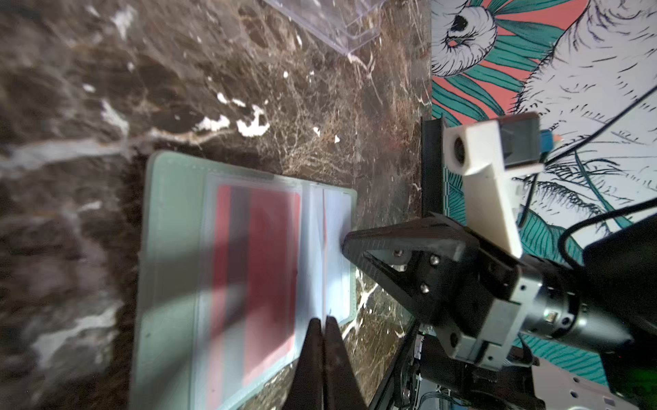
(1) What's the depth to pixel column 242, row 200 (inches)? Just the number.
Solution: 4.1
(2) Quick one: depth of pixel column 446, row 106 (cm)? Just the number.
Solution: 62.5
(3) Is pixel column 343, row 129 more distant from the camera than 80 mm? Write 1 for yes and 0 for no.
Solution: 1
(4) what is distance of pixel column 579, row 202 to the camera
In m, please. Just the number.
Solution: 0.491
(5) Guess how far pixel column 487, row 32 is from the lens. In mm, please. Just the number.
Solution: 570
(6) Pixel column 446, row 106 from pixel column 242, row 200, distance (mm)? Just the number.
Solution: 683
